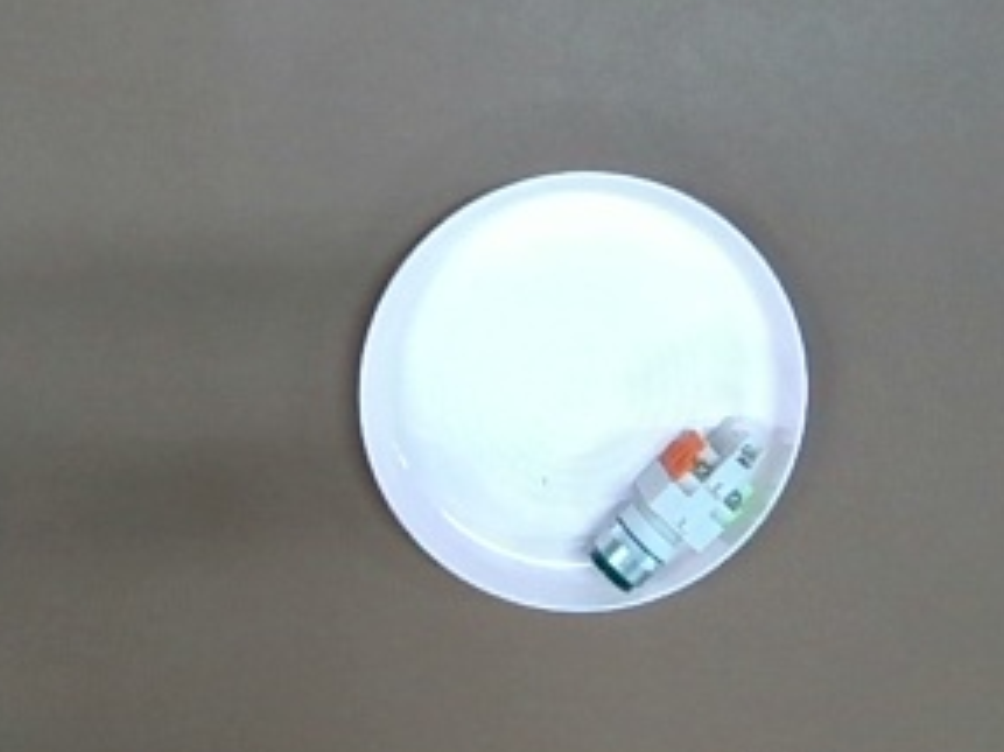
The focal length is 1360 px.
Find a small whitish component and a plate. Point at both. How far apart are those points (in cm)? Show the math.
Small whitish component: at (690, 491), depth: about 54.5 cm
Plate: at (575, 320), depth: about 56.5 cm
Difference across the image: about 8.2 cm
Depth difference = 56.5 - 54.5 = 2.0 cm
Total distance = sqrt(difference across the image^2 + depth difference^2) = sqrt(8.2^2 + 2.0^2) = 8.4 cm
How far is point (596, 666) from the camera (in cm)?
58.8
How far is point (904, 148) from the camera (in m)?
0.559
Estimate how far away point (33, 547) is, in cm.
58.2
